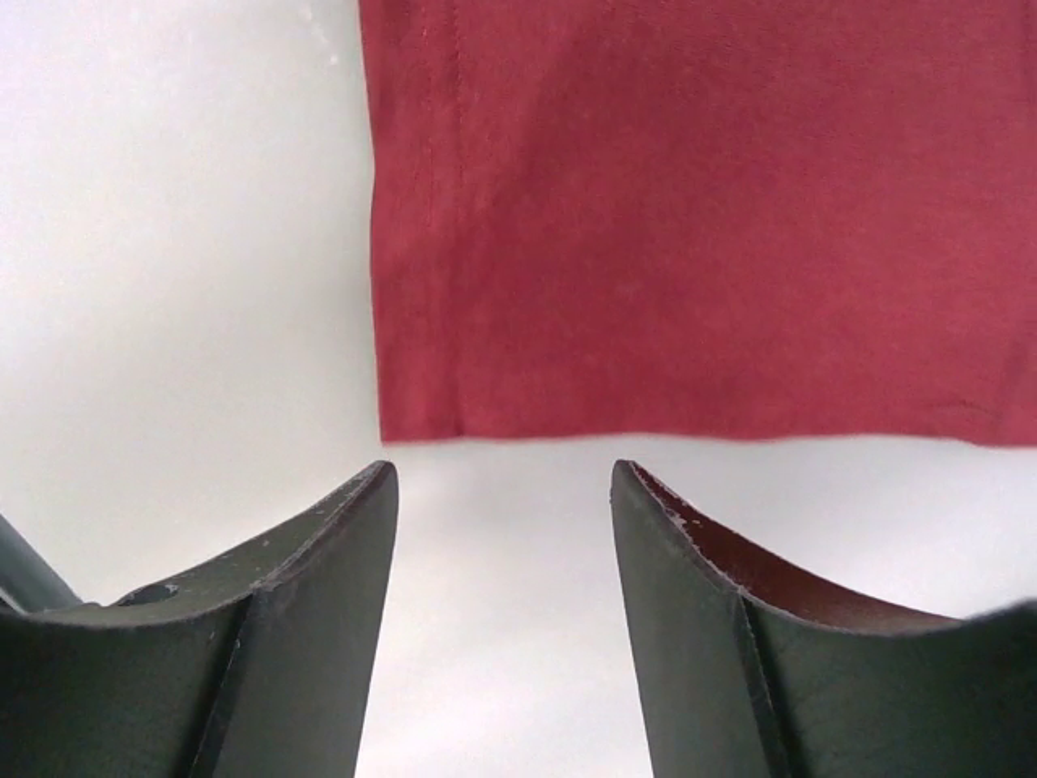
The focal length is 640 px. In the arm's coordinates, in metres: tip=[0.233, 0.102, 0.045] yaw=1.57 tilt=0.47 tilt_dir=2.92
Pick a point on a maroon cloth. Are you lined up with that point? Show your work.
Maroon cloth: at (692, 218)
Where the gripper would land: (491, 421)
Offset right in the picture ≈ 0.050 m
Offset up in the picture ≈ 0.056 m
Picture right, in the arm's axes = (cos(yaw), sin(yaw)) = (cos(1.57), sin(1.57)) = (0.001, 1.000)
Picture up, in the arm's axes = (-sin(yaw), cos(yaw)) = (-1.000, 0.001)
Move = offset right * picture right + offset up * picture up = 0.050 * (0.001, 1.000) + 0.056 * (-1.000, 0.001) = (-0.056, 0.050) m
Target = tip + move = (0.233, 0.102) + (-0.056, 0.050) = (0.177, 0.152) m
Length of the move = sqrt((-0.056)^2 + 0.050^2) = 0.075 m
Lined up (within 0.02 m)? 0.075 >= 0.02, so no
